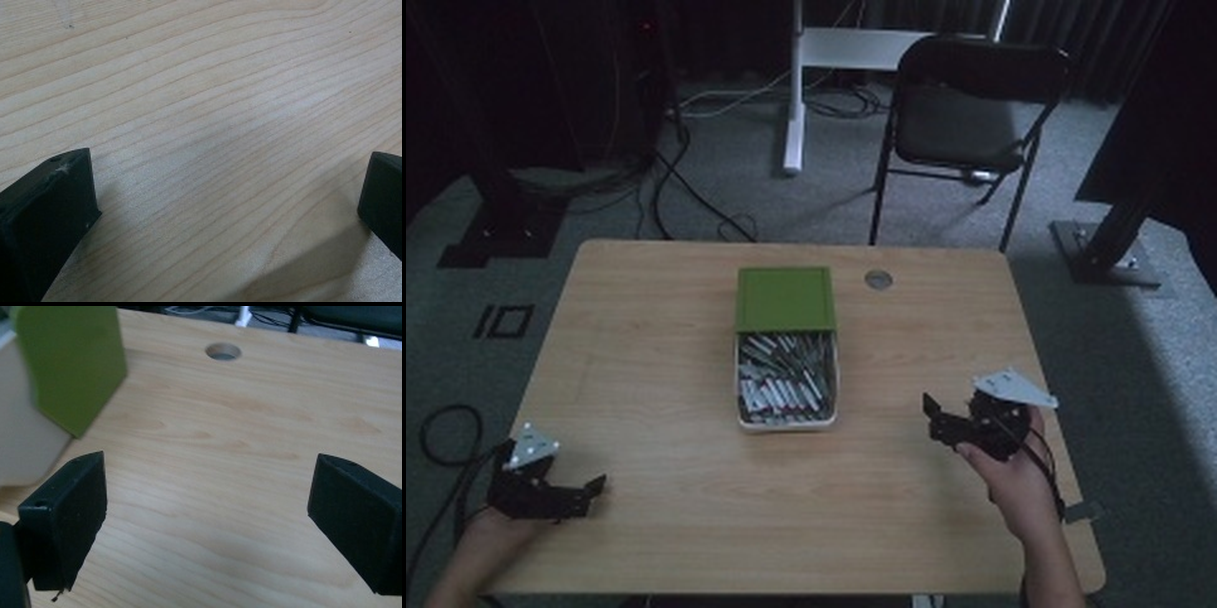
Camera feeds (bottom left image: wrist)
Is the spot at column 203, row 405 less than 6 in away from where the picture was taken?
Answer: no
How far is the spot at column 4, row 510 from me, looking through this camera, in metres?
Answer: 0.212 m, roughly.
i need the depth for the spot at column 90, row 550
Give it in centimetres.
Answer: 19.5 cm, roughly.
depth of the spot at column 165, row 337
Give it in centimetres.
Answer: It's 40.1 cm away.
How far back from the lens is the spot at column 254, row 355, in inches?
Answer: I'd estimate 14.8 in.
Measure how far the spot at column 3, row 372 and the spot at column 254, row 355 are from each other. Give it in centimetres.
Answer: That's roughly 30.3 cm.
